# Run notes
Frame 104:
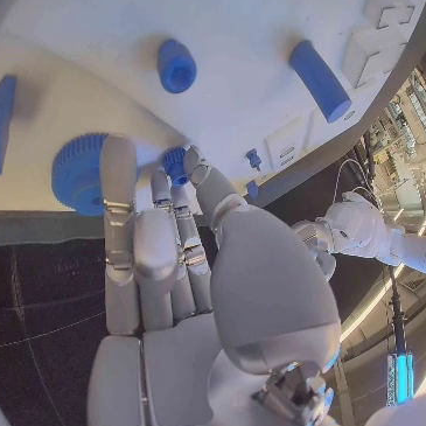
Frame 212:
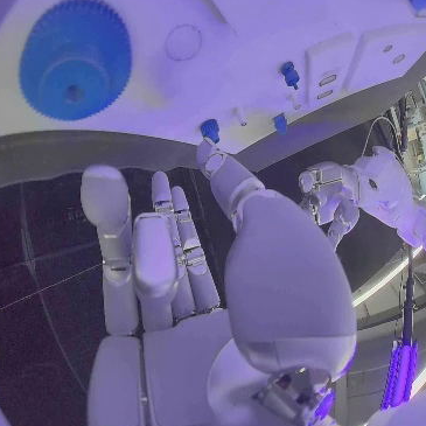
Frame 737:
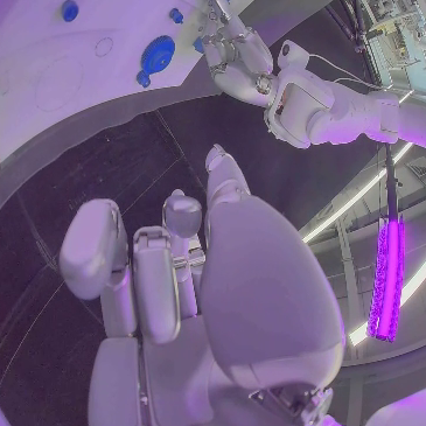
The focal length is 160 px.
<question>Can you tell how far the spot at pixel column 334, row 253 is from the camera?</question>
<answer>approx. 222.2cm</answer>
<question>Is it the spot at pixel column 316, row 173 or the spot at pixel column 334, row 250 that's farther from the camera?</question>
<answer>the spot at pixel column 334, row 250</answer>
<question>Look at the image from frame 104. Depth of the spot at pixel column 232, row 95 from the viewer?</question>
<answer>approx. 8.5cm</answer>
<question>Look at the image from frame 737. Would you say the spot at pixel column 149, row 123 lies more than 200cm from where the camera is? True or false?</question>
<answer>false</answer>
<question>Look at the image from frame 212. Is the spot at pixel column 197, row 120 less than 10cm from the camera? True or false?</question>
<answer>false</answer>
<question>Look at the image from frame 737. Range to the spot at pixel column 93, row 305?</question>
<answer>approx. 53.6cm</answer>
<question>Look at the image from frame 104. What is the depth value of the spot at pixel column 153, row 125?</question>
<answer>approx. 9.1cm</answer>
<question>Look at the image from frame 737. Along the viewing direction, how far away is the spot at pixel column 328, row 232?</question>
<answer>approx. 236.4cm</answer>
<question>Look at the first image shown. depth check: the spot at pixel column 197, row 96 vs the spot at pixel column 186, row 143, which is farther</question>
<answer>the spot at pixel column 186, row 143</answer>
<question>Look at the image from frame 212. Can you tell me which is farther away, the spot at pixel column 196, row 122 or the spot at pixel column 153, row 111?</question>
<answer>the spot at pixel column 196, row 122</answer>
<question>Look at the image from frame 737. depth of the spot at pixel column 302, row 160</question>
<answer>approx. 107.5cm</answer>
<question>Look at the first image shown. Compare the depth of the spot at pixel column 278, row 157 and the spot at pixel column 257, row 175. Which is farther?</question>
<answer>the spot at pixel column 257, row 175</answer>
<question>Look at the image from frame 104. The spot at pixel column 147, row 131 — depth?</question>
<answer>approx. 9.3cm</answer>
